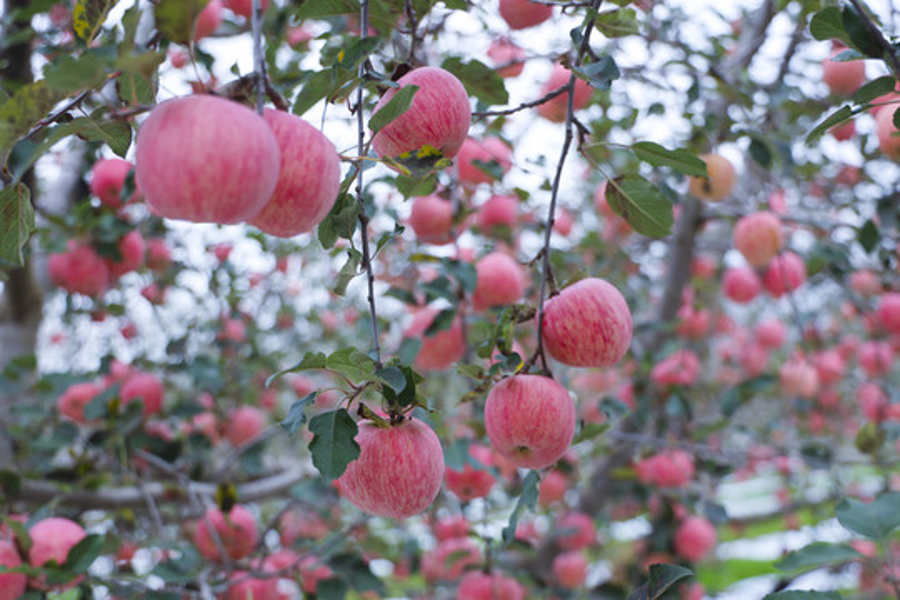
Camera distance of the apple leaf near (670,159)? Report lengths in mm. 707 millimeters
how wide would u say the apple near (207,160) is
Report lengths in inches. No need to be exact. 3 inches
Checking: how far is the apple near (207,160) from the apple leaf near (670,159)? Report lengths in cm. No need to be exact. 37 centimeters
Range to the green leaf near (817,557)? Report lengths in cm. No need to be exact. 73 centimeters
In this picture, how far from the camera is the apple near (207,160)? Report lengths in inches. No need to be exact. 20 inches
